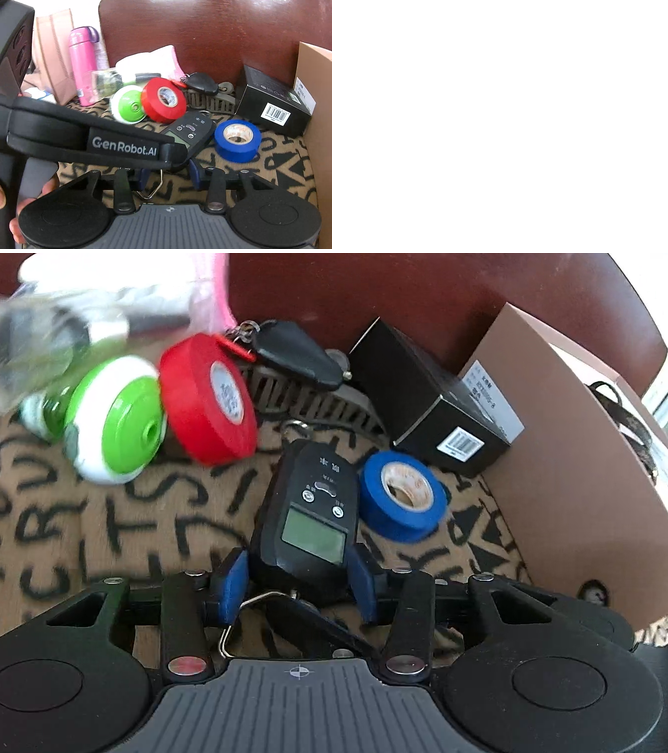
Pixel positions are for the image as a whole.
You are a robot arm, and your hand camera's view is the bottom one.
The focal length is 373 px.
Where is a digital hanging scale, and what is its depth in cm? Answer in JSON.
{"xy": [307, 520], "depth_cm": 15.9}
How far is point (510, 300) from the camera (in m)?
0.266
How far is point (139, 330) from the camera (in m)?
0.168
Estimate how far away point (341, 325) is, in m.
0.264
